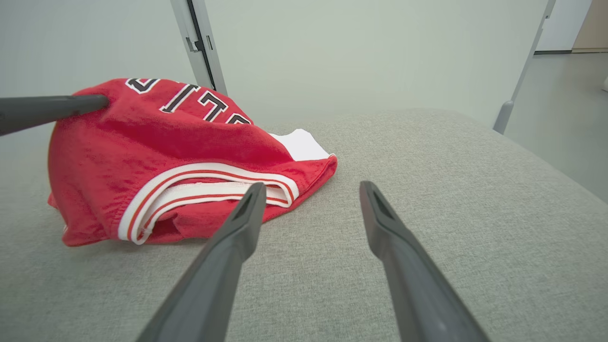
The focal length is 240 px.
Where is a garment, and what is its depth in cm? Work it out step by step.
Position in the image: (159, 158)
Edges: (48, 163), (335, 156)
Span in pixels = sqrt((335 - 48)^2 + (163 - 156)^2) = 287 px
True span ≈ 25.5 cm
Distance = focal length * true span / span in pixels = 240 * 25.5 / 287 = 21.3 cm
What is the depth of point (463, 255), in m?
0.198
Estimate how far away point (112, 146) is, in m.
0.197
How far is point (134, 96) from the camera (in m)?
0.204
